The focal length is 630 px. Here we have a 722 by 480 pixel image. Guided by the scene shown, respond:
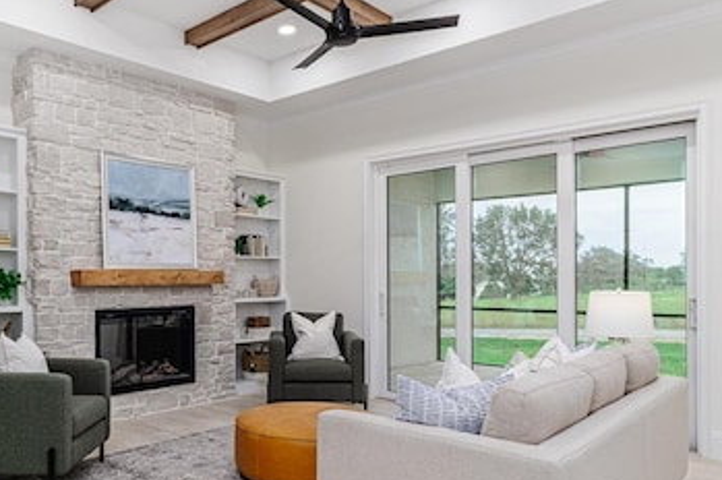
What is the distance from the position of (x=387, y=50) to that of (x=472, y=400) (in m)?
3.81

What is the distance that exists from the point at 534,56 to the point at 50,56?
374 cm

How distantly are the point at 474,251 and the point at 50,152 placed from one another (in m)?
3.59

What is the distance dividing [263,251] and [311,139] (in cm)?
127

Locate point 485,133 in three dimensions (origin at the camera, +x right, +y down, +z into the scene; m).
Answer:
(0.97, -0.86, 5.52)

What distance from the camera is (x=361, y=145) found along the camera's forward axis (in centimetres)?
626

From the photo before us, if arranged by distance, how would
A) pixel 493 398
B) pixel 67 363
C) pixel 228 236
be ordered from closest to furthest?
pixel 493 398
pixel 67 363
pixel 228 236

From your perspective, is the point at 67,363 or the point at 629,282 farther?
the point at 629,282

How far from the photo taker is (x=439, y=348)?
5.87m

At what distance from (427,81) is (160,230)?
270 centimetres

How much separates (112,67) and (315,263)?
2.78 m

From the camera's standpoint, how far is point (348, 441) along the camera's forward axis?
2.24 meters

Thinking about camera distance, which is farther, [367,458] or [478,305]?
[478,305]

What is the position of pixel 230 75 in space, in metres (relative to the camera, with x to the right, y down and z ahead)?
(-1.23, -1.53, 5.83)

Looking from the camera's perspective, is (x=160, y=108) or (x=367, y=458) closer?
(x=367, y=458)

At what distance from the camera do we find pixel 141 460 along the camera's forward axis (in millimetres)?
3739

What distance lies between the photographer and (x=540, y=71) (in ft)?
17.3

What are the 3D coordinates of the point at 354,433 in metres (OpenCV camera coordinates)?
(-0.03, 0.68, 2.22)

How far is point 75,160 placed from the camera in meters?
4.69

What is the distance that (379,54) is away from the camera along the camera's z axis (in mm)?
5467

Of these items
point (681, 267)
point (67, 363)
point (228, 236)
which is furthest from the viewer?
point (228, 236)

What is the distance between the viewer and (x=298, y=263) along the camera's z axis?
6.71 metres

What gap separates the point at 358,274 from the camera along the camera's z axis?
6224 mm
